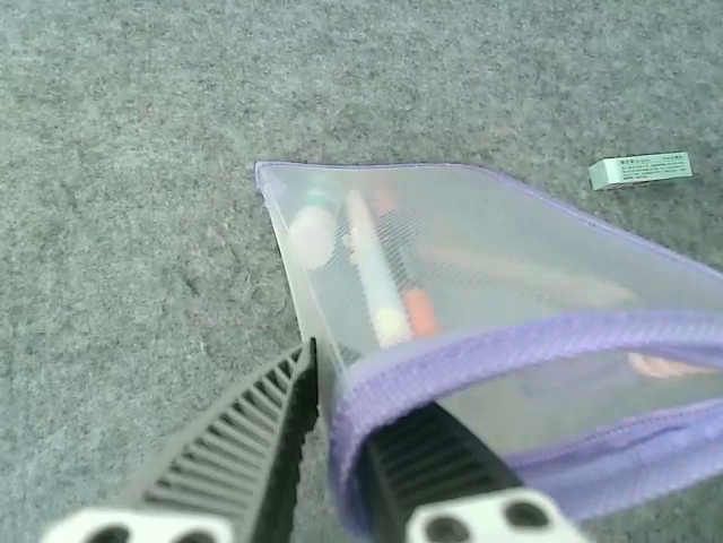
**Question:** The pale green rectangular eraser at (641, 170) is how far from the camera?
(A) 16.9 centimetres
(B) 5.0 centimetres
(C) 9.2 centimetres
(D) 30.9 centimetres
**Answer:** (D)

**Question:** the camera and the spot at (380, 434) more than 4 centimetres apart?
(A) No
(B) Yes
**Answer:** (B)

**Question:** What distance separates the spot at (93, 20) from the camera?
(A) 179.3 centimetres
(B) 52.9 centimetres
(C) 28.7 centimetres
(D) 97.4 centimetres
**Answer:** (C)

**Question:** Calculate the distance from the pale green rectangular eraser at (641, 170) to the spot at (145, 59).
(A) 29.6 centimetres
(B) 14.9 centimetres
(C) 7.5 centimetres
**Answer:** (A)

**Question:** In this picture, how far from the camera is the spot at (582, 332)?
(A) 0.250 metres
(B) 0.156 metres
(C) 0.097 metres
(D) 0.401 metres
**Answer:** (C)

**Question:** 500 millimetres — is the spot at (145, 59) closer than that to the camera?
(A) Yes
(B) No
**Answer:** (A)

